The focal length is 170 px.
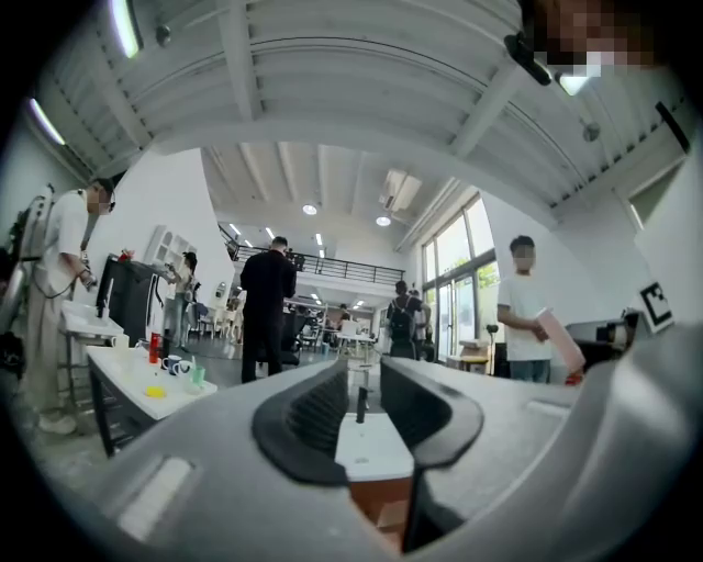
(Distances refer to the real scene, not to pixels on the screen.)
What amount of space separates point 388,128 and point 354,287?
582.0 centimetres

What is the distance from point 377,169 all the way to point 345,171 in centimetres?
117.4

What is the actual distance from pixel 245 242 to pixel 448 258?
980.4 centimetres

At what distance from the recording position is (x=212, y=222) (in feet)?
10.47

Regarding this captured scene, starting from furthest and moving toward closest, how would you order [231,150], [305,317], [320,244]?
[320,244]
[231,150]
[305,317]

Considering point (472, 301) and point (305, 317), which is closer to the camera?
point (305, 317)

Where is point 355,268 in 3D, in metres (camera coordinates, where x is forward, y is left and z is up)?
(6.986, 0.169, 0.351)

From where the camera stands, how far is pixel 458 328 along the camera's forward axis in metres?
3.85

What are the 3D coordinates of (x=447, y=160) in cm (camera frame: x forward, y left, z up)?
(118.4, -77.7, 102.4)

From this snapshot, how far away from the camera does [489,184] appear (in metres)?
1.29

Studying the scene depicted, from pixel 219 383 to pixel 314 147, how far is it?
636.1cm

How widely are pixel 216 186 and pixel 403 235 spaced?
908.5cm

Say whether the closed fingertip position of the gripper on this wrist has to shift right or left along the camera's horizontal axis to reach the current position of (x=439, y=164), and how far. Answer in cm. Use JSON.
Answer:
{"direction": "right", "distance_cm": 71.6}

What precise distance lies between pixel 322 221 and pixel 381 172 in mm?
3372

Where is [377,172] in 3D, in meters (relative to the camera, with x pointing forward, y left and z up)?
(5.084, -0.607, 3.537)

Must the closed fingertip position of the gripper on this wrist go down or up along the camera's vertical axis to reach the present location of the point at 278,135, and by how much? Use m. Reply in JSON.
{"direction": "up", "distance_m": 1.289}

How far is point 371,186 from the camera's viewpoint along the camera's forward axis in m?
5.66

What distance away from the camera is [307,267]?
7.00 metres

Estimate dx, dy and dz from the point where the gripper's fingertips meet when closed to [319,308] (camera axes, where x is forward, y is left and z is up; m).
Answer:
(6.459, 1.647, -1.271)

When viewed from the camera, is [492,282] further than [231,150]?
No

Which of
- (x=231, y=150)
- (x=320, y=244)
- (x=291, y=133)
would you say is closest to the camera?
(x=291, y=133)

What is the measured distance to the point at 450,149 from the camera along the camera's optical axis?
1.17 meters

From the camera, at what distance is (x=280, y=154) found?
181.77 inches

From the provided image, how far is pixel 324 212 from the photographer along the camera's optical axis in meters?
7.25

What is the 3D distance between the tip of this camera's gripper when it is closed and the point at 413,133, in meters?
1.71

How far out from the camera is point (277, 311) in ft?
4.98

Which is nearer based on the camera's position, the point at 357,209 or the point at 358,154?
the point at 358,154
